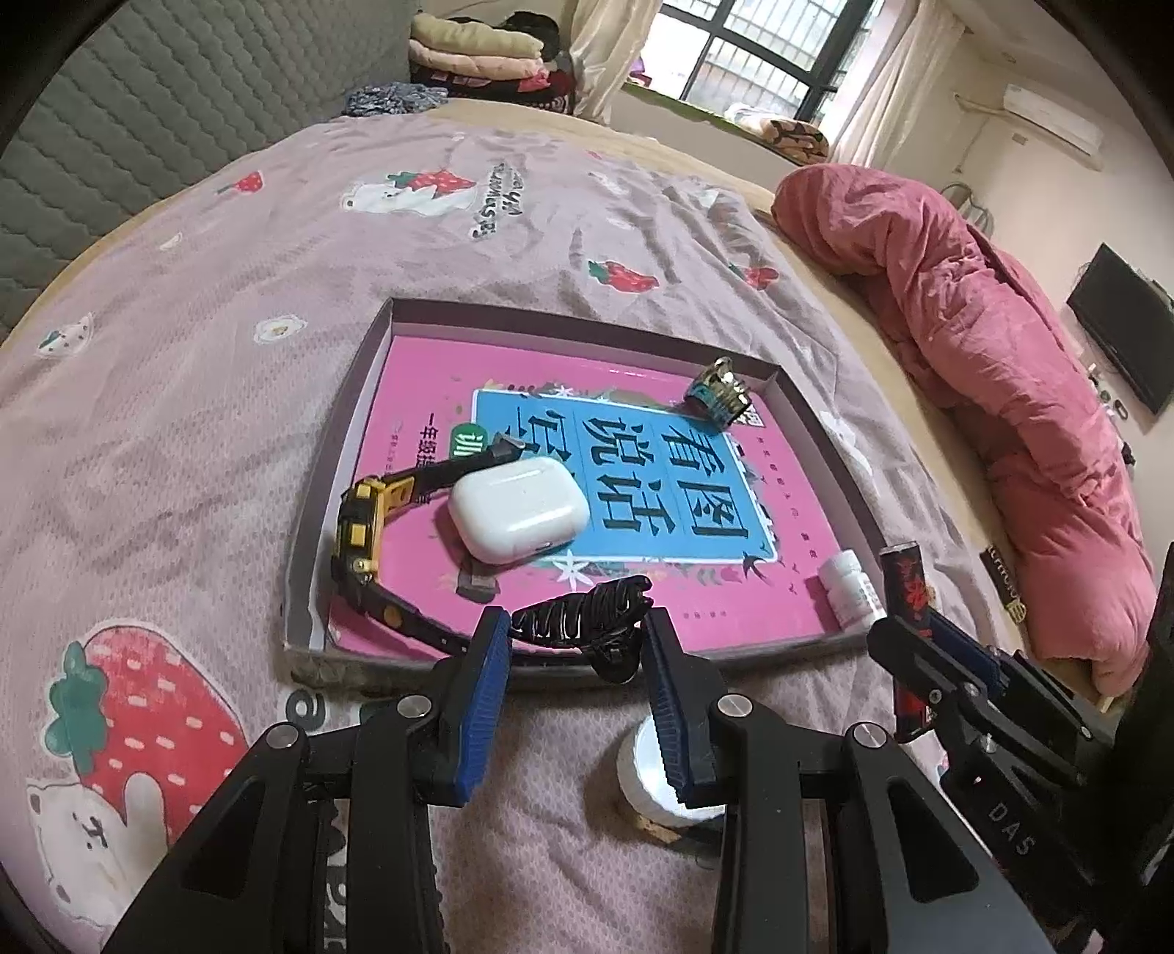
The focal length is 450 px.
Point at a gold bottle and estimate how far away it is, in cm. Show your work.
Position in the image: (725, 391)
Edge pixels: (701, 372), (742, 413)
Size in pixels = √((742 − 701)² + (413 − 372)²) = 58 px
Actual size ≈ 3.8 cm
Depth = focal length × actual size / size in pixels = 450 × 3.8 / 58 = 29.5 cm
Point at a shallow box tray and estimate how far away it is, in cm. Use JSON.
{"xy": [351, 410], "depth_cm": 20.5}
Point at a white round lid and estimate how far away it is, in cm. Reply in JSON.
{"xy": [651, 768], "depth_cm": 14.6}
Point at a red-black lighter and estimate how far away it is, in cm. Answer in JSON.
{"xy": [908, 585], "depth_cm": 13.8}
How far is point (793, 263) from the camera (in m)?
0.70
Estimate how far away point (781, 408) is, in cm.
33.2
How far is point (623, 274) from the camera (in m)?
0.40
